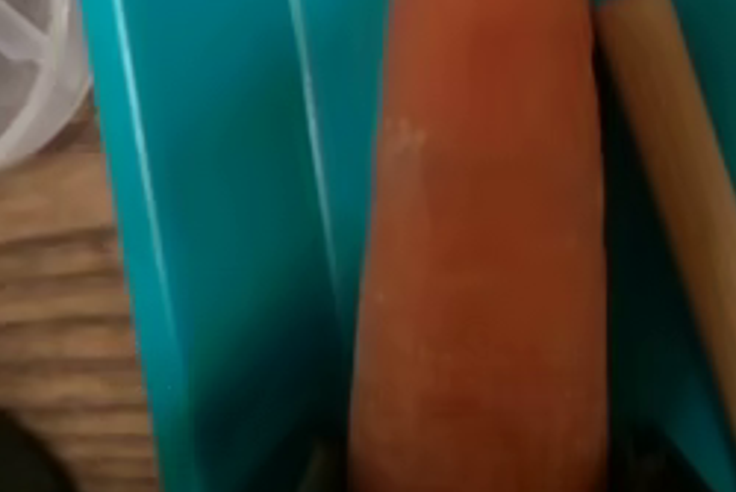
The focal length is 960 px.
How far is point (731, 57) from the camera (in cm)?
9.2
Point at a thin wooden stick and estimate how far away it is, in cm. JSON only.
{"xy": [643, 42], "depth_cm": 9.0}
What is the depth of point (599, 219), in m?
0.09
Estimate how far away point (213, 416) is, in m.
0.10
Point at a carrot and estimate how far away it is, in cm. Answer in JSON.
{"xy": [481, 369], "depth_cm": 7.7}
